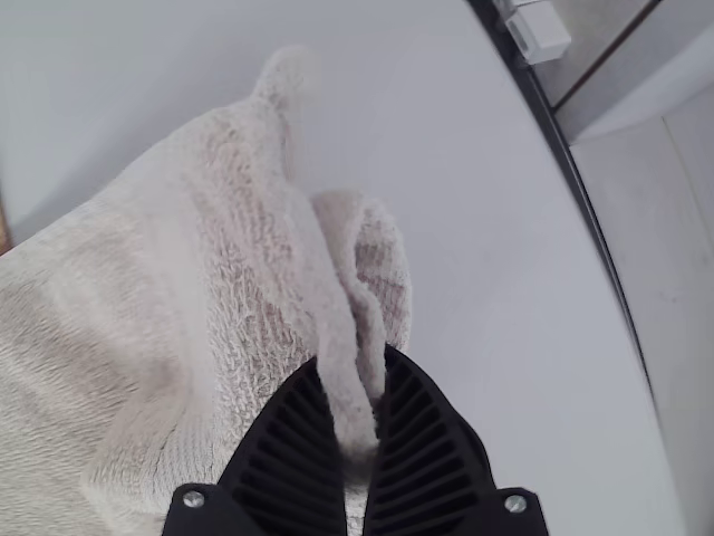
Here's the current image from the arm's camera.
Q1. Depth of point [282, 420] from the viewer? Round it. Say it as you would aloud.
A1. Twelve centimetres.

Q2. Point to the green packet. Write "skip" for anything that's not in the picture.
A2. skip

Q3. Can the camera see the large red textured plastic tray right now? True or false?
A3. False.

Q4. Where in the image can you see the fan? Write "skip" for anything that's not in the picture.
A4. skip

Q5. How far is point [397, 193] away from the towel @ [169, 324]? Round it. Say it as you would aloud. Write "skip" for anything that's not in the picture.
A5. Eight centimetres.

